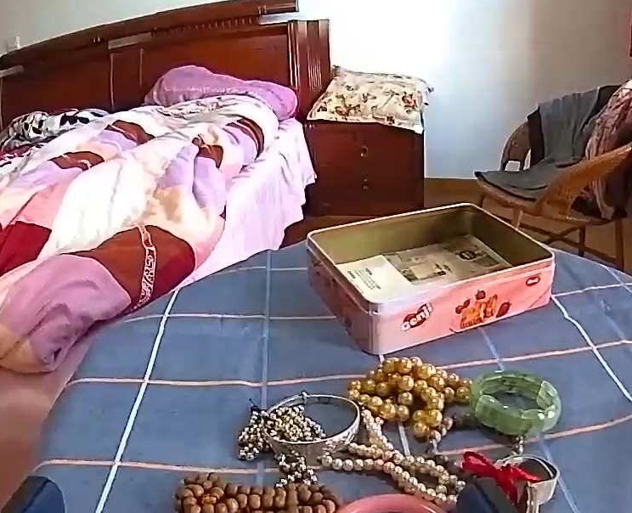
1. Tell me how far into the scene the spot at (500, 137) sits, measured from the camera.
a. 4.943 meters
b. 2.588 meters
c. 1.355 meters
b. 2.588 meters
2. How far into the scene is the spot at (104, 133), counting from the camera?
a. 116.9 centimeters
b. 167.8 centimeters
b. 167.8 centimeters
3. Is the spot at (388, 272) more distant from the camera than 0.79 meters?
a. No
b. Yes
a. No
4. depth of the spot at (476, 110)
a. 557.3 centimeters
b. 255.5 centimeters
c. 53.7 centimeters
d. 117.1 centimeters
b. 255.5 centimeters
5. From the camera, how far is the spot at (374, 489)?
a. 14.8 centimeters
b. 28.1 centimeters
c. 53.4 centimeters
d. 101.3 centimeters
b. 28.1 centimeters
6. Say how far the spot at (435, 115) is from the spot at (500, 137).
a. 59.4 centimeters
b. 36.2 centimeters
b. 36.2 centimeters
